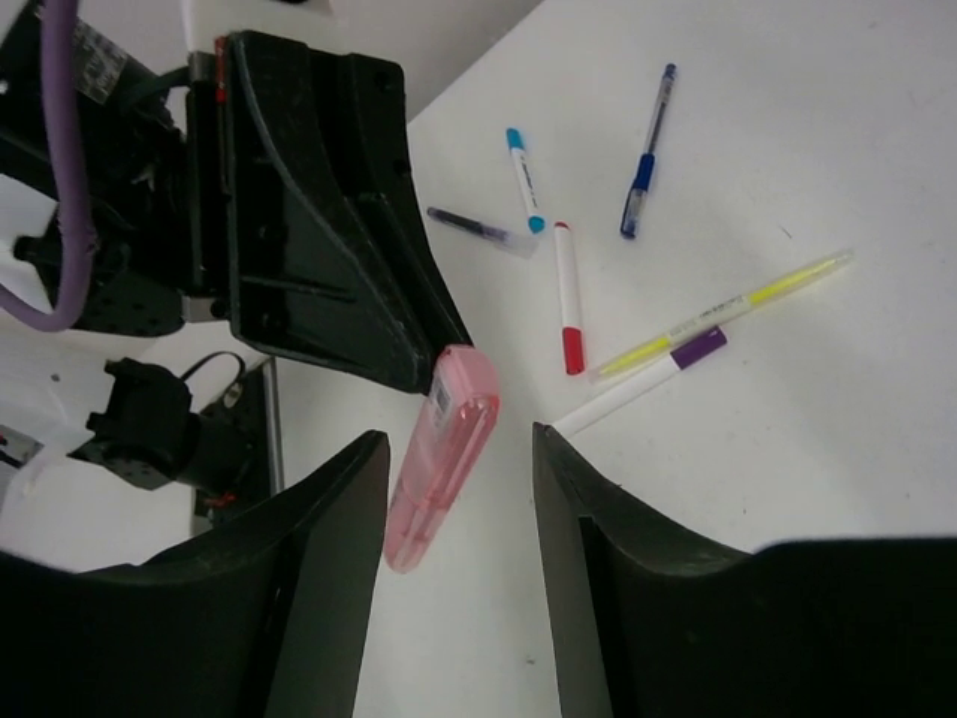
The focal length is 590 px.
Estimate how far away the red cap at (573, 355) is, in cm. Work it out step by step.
Actual size ≈ 3.1 cm
Opposite edges: (571, 329), (576, 375)
Apparent size = √((576 - 571)² + (375 - 329)²) = 46 px
Depth = focal length · actual size / apparent size = 590 · 3.1 / 46 = 39.8 cm
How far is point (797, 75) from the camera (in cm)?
37.1
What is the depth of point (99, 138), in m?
0.222
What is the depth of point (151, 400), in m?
0.461
